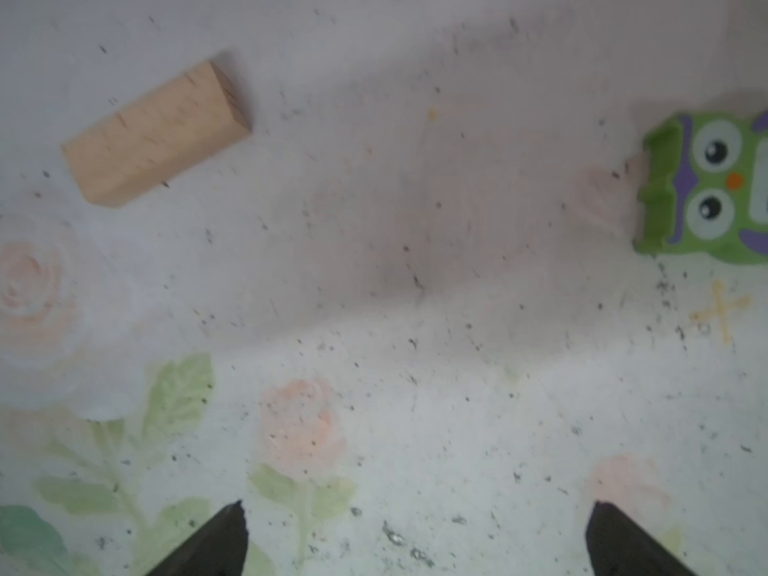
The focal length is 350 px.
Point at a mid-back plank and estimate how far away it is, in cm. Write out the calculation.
Location: (157, 136)
Edge pixels: (76, 181), (235, 93)
Size in pixels = √((235 - 76)² + (181 - 93)²) = 182 px
True size ≈ 7.7 cm
Depth = focal length × true size / size in pixels = 350 × 7.7 / 182 = 14.8 cm
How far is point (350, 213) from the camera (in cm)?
15.9
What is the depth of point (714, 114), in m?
0.130
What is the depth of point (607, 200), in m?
0.152
